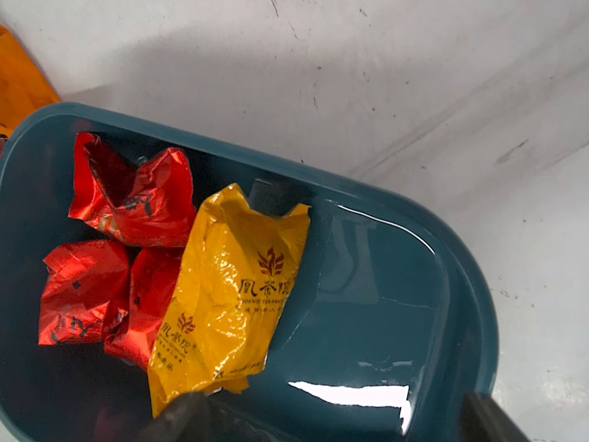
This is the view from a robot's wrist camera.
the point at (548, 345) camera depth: 18 centimetres.
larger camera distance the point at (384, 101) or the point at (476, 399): The point at (384, 101).
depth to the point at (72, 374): 26 centimetres.
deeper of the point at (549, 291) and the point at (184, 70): The point at (184, 70).
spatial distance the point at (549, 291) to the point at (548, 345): 2 centimetres.
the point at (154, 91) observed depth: 25 centimetres.
